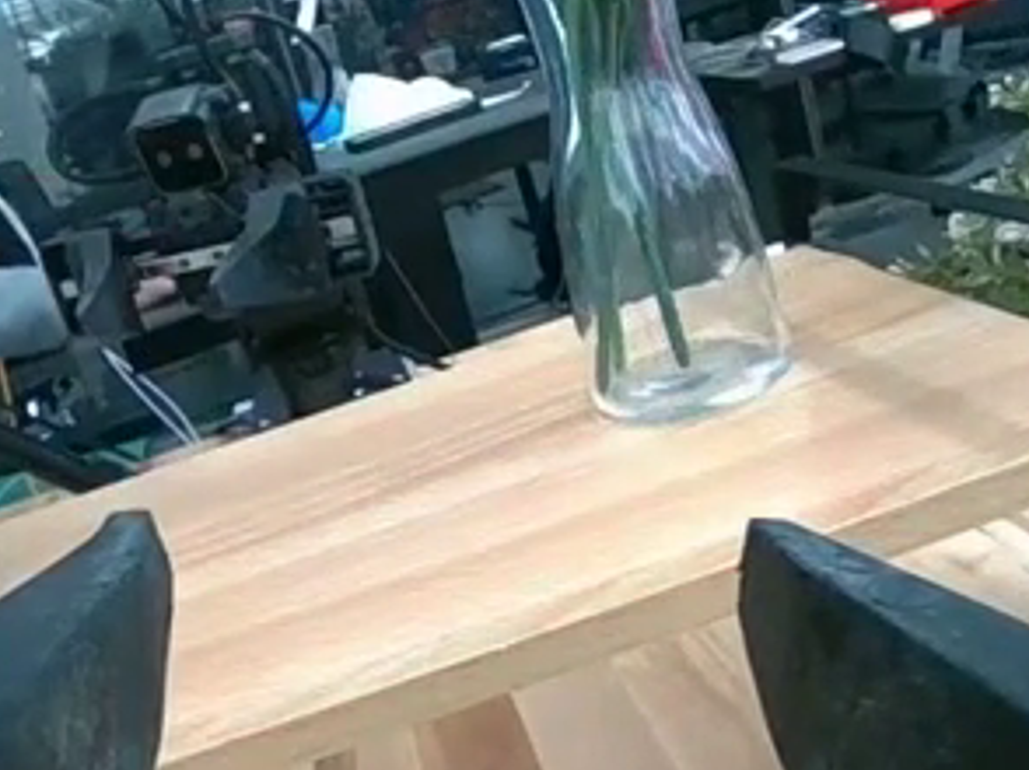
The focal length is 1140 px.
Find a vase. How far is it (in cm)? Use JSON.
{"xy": [677, 309], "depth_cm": 31.8}
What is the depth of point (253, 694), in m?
0.253
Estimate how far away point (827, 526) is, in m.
0.237
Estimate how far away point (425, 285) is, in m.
1.278
